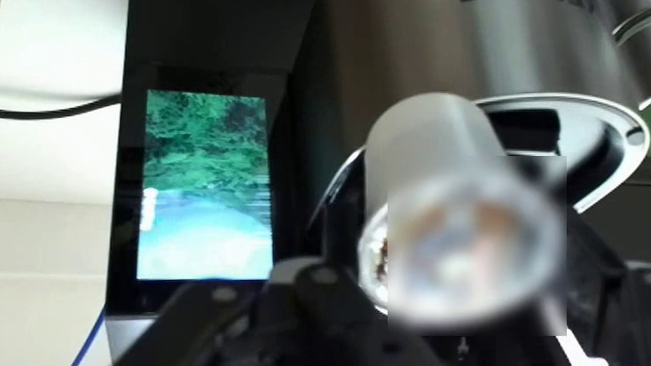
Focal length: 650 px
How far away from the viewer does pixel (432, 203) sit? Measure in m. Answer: The camera is 0.151m from pixel (432, 203).
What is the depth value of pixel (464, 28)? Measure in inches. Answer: 8.4in, roughly.
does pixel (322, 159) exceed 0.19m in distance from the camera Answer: yes
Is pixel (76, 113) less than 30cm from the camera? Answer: no
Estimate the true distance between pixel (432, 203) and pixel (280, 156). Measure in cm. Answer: About 16.4cm.
